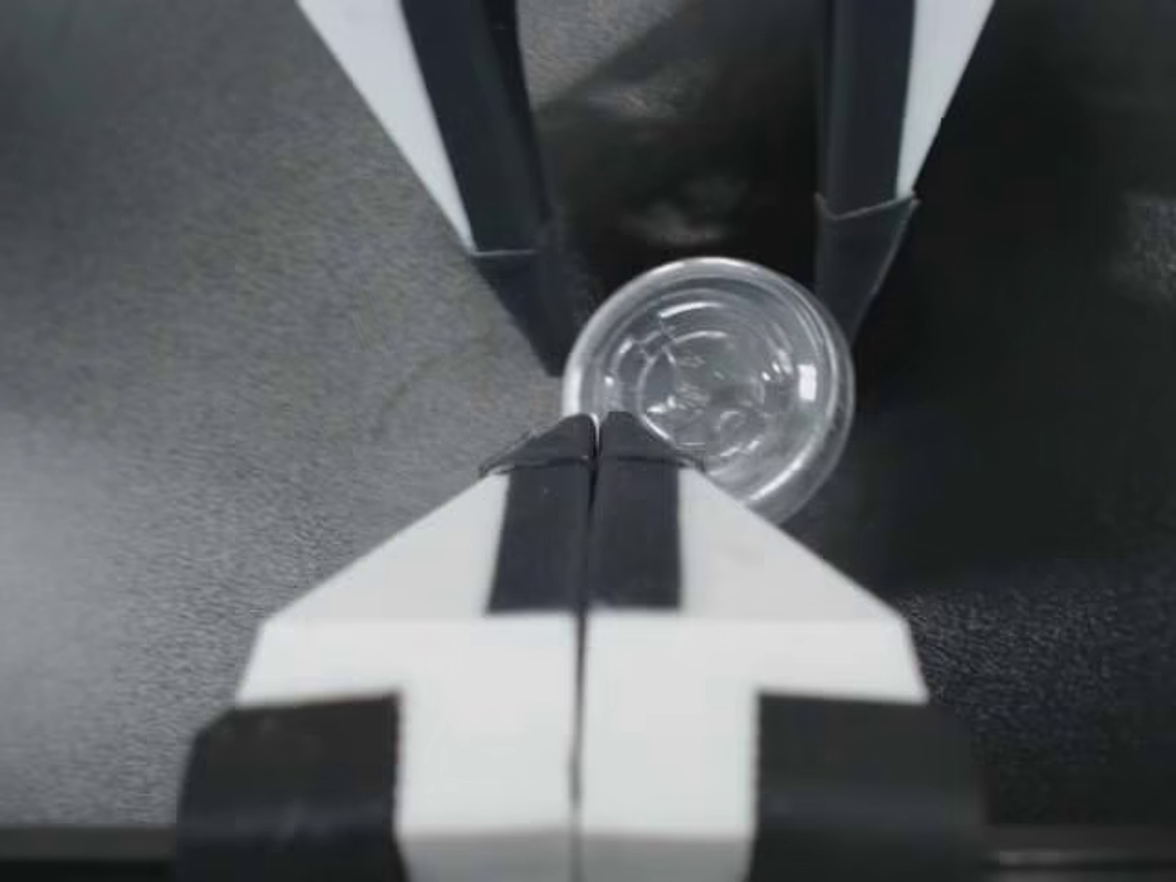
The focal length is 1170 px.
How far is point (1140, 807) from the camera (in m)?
0.172
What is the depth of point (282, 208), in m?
0.267
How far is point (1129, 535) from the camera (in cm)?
18.4
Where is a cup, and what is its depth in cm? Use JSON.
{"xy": [710, 377], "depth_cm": 17.4}
